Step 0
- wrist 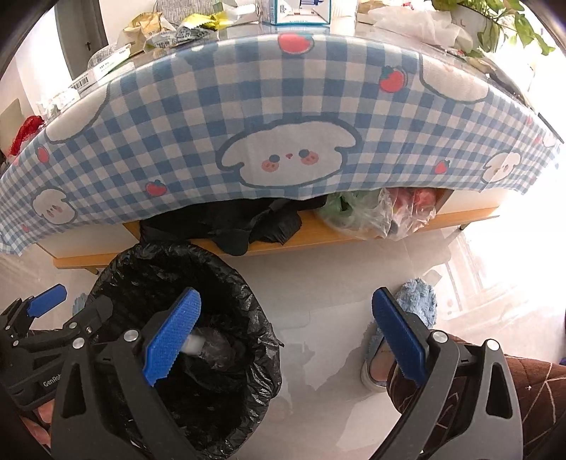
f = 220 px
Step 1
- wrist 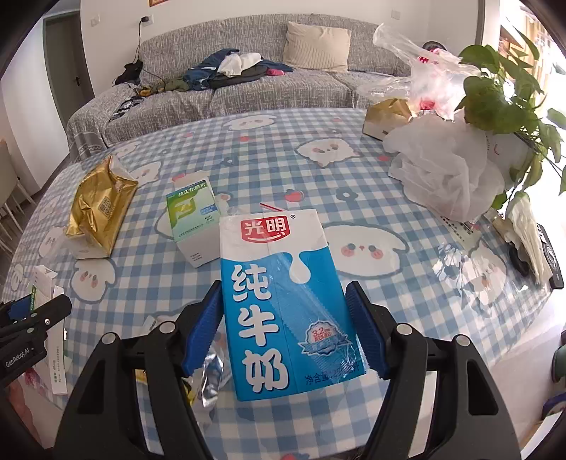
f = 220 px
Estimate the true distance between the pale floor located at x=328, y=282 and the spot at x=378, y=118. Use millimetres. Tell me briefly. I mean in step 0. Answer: Around 393 mm, point to point.
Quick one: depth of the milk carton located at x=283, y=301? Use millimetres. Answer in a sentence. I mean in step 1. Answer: It's roughly 104 mm from the lens.
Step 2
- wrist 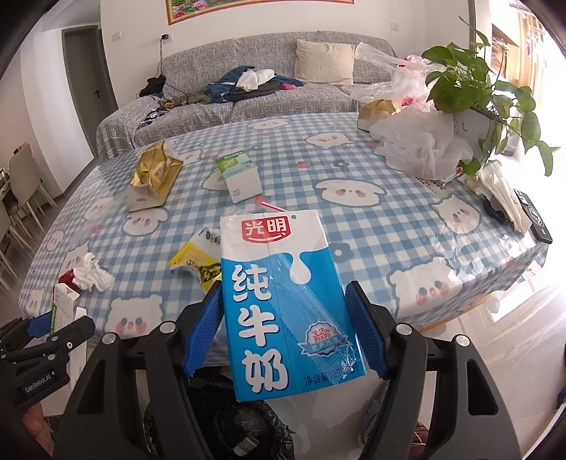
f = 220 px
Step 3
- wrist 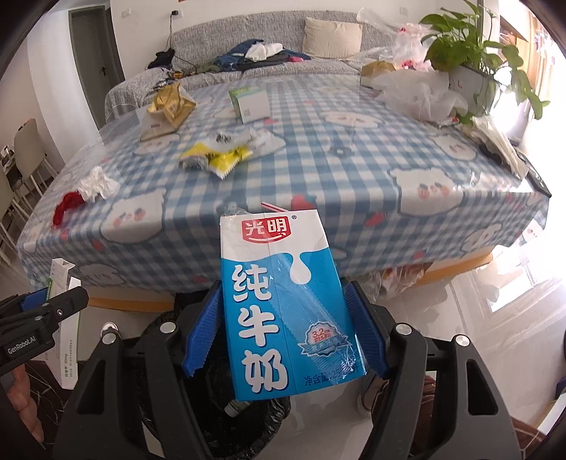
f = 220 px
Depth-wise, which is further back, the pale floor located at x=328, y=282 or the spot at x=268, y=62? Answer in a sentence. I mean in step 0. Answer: That's the pale floor located at x=328, y=282.
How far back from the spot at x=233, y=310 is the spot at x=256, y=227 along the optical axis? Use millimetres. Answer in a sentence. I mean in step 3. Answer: The gap is 31 mm.
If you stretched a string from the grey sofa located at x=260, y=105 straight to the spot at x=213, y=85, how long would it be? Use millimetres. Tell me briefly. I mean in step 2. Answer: roughly 440 mm
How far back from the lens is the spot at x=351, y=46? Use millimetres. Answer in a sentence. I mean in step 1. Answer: The depth is 1082 mm.
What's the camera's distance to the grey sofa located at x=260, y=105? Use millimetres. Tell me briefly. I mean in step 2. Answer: 970 mm, roughly.
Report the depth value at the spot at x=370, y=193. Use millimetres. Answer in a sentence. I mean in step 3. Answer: That's 199 mm.
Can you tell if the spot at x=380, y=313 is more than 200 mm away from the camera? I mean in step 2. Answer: No
